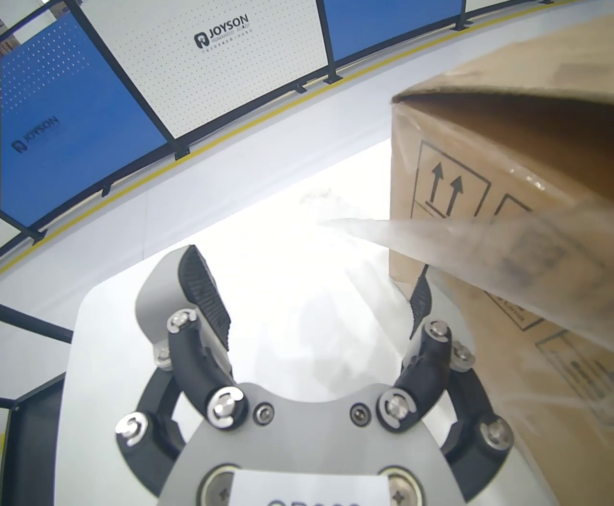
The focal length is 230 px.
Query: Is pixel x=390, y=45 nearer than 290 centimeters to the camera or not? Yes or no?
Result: yes
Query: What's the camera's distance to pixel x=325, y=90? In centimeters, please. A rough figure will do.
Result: 191 centimeters
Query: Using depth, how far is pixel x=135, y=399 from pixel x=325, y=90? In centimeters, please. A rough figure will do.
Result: 231 centimeters
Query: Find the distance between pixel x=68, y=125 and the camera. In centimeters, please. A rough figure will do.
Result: 145 centimeters
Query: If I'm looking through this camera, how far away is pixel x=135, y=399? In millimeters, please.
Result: 218 millimeters
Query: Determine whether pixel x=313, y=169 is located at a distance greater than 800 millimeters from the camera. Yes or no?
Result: yes
